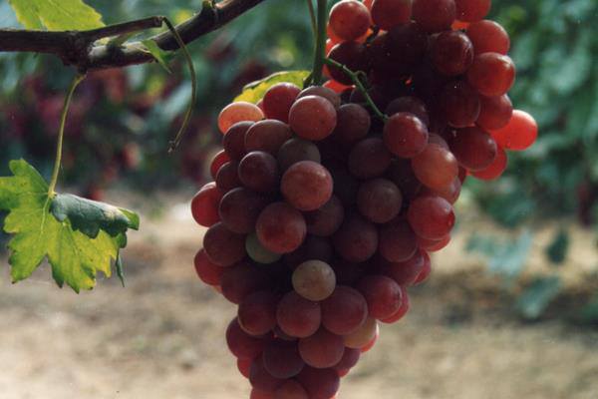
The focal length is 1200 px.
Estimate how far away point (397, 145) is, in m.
0.458
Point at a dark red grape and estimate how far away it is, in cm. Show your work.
Location: (267, 136)
Opposite edges: (245, 143), (290, 129)
Span in the image = sqrt((290 - 245)^2 + (143 - 129)^2) = 47 px
Actual span: about 1.8 cm
Distance = focal length * actual span / span in the image = 1200 * 1.8 / 47 = 46.0 cm
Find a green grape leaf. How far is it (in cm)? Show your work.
Location: (93, 215)
Opposite edges: (50, 205), (139, 226)
Span in the image = sqrt((139 - 50)^2 + (226 - 205)^2) = 91 px
Actual span: about 3.7 cm
Distance = focal length * actual span / span in the image = 1200 * 3.7 / 91 = 48.8 cm
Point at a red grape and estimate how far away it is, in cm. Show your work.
Location: (306, 186)
Opposite edges: (280, 183), (331, 188)
Span in the image = sqrt((331 - 280)^2 + (188 - 183)^2) = 51 px
Actual span: about 1.9 cm
Distance = focal length * actual span / span in the image = 1200 * 1.9 / 51 = 44.7 cm
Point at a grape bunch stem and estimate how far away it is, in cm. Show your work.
Location: (358, 86)
Opposite edges: (330, 58), (387, 119)
Span in the image = sqrt((387 - 330)^2 + (119 - 58)^2) = 83 px
Actual span: about 3.2 cm
Distance = focal length * actual span / span in the image = 1200 * 3.2 / 83 = 46.3 cm
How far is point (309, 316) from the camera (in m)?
0.449
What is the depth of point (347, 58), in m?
0.500
